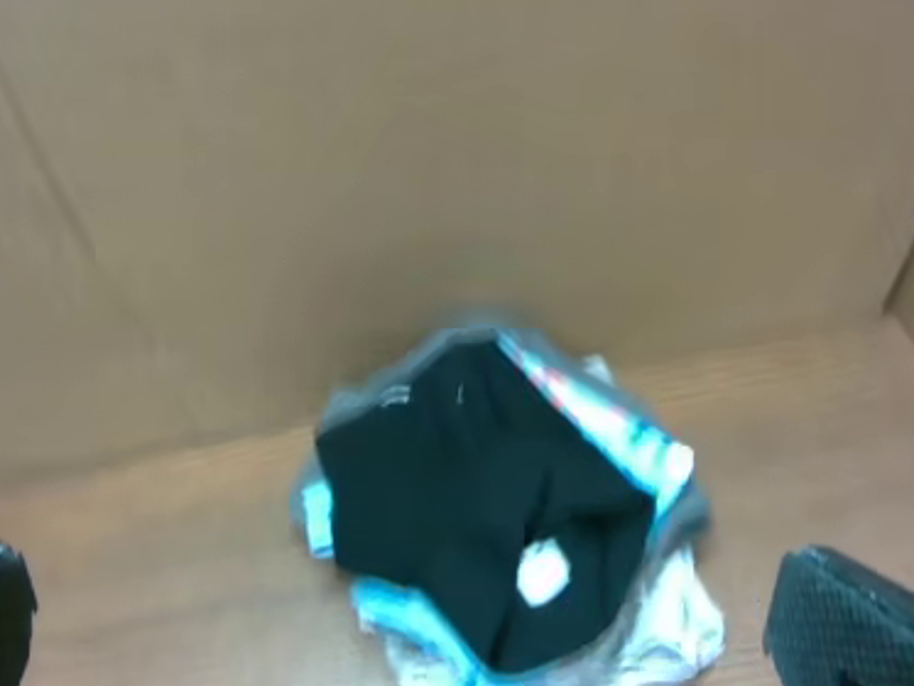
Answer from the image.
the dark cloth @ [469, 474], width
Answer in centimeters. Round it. 21 centimeters
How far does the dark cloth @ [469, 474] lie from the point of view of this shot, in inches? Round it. 20 inches
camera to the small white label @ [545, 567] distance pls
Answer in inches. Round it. 19 inches
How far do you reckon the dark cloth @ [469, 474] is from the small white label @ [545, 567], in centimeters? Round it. 7 centimeters
